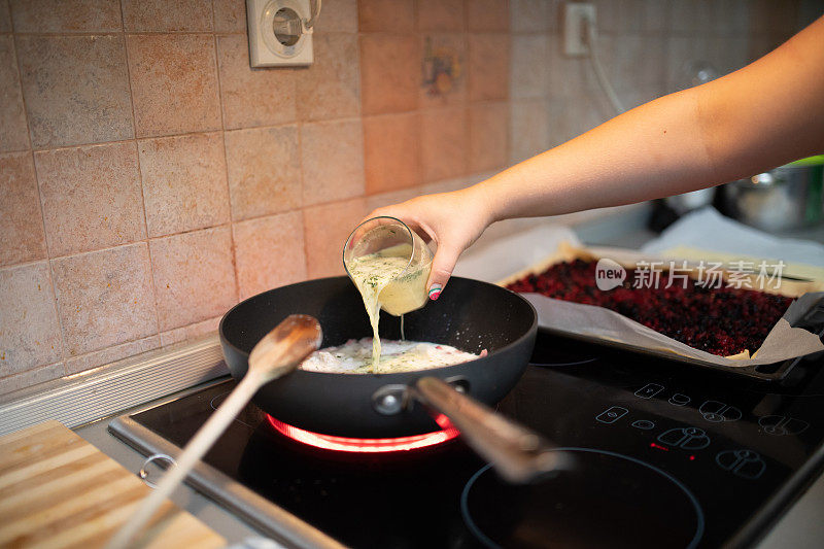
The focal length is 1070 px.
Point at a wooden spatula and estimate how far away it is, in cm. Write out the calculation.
Pixel: (259, 374)
Edge pixels: (110, 547), (310, 316)
Apparent size = sqrt((310 - 110)^2 + (547 - 316)^2) = 306 px
True size: about 24.2 cm
Distance from the camera = focal length * true size / apparent size = 1070 * 24.2 / 306 = 84.6 cm
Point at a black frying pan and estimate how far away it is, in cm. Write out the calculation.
Pixel: (399, 390)
Edge pixels: (226, 359), (528, 356)
Apparent size = sqrt((528 - 226)^2 + (359 - 356)^2) = 302 px
True size: about 25.7 cm
Distance from the camera = focal length * true size / apparent size = 1070 * 25.7 / 302 = 91.1 cm
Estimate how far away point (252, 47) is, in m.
1.090
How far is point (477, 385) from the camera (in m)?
0.868
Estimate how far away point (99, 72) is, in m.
0.976
